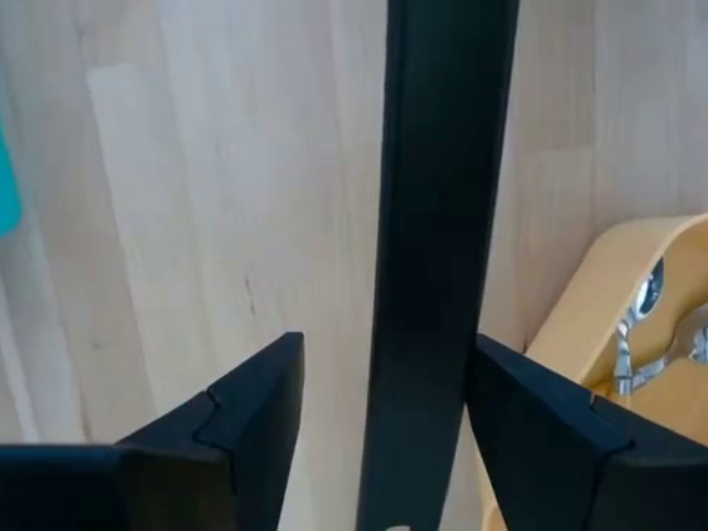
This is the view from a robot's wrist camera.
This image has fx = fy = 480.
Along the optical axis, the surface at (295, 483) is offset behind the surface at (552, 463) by 24.7cm.
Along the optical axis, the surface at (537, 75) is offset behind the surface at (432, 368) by 17.1cm.
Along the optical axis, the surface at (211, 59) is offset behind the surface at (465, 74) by 18.9cm.
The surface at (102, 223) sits 28.2cm from the camera.
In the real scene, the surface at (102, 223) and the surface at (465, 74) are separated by 26.7cm, point to point.
